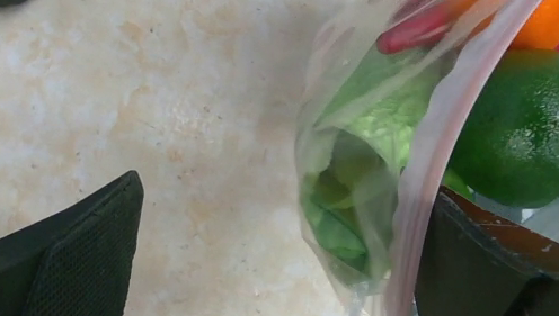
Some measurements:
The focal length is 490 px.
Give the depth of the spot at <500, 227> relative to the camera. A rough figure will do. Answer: 10 centimeters
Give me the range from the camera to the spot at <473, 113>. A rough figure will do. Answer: 20 centimeters
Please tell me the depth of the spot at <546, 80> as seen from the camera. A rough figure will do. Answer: 19 centimeters
